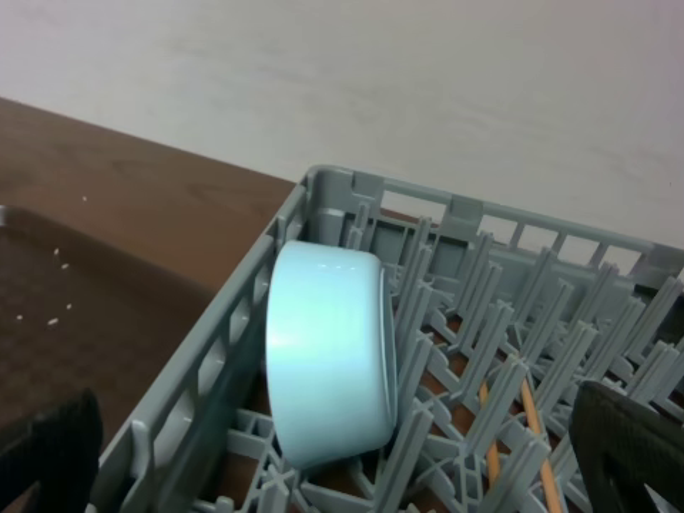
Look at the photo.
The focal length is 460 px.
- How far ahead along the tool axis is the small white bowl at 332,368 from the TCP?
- 3.6 inches forward.
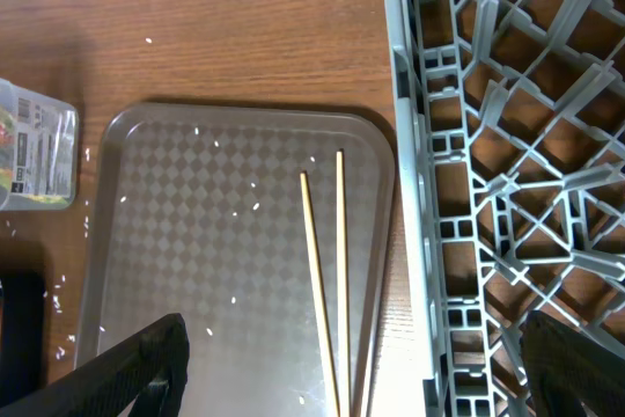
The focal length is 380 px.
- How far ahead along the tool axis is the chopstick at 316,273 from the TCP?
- 7.8 inches forward.
